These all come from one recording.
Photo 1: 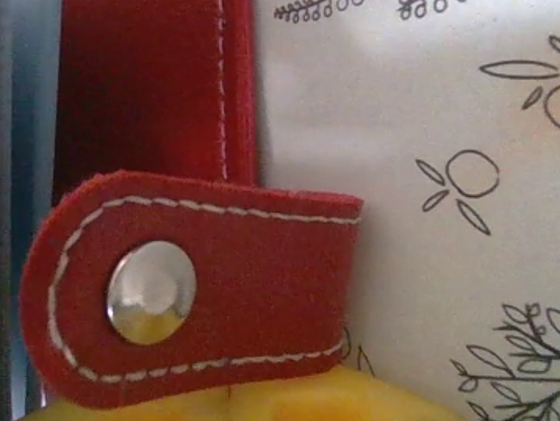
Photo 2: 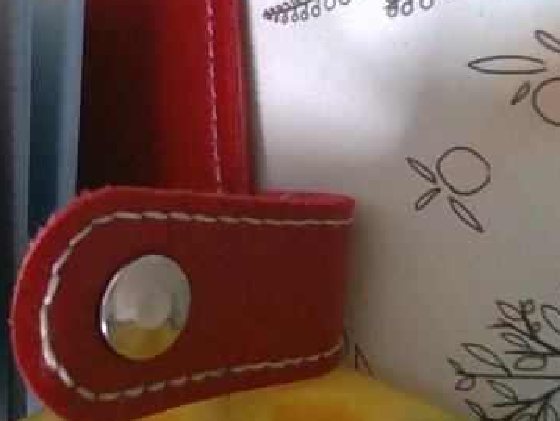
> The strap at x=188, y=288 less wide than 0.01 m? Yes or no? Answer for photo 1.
No.
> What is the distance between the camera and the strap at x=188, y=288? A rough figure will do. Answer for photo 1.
~0.06 m.
